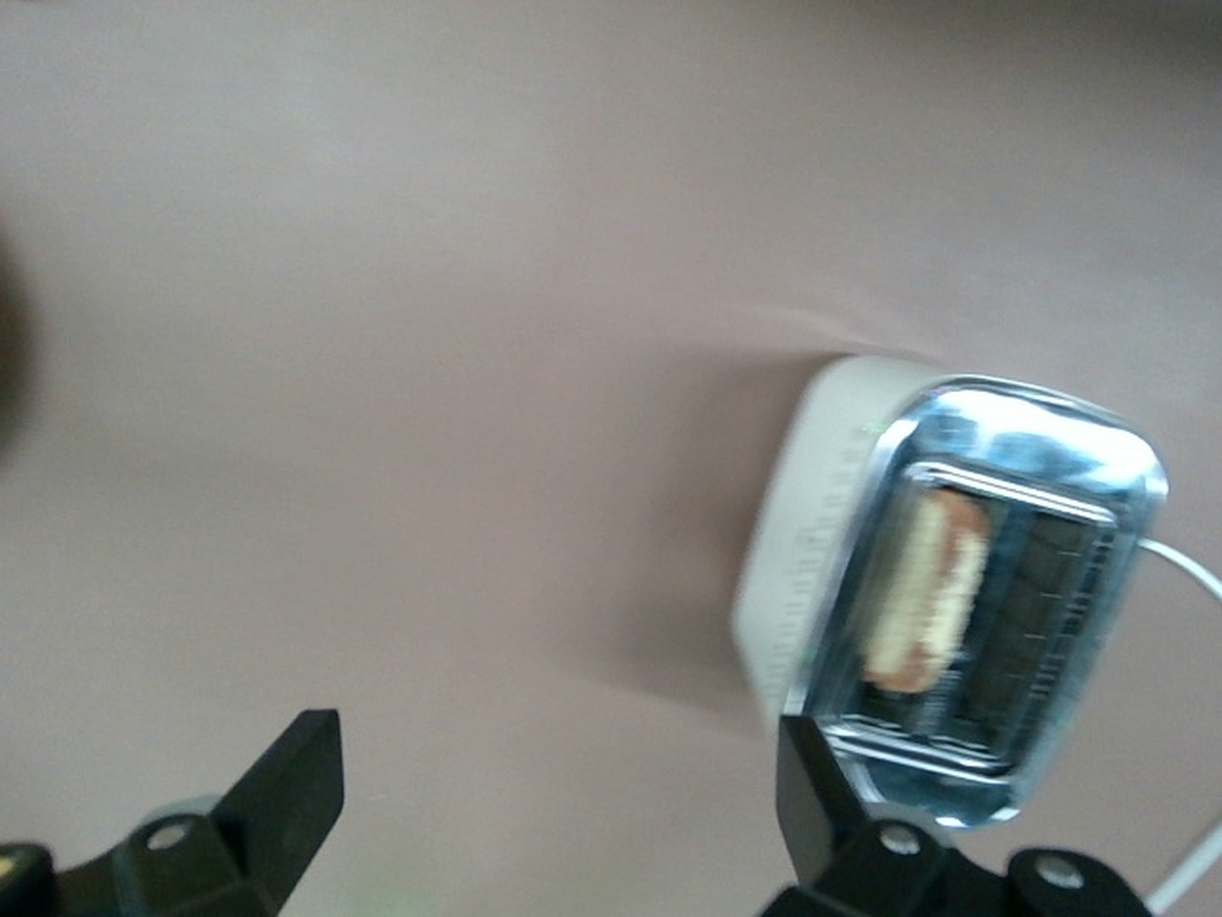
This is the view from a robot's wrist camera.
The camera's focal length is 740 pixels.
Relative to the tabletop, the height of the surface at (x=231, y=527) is 0 cm.
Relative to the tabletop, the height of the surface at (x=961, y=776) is 17 cm.
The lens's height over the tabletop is 53 cm.
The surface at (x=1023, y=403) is 17 cm above the tabletop.
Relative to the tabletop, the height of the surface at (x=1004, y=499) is 18 cm.
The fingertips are 39 cm off the tabletop.
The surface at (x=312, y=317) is 0 cm above the tabletop.
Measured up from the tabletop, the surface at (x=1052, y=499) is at 18 cm.
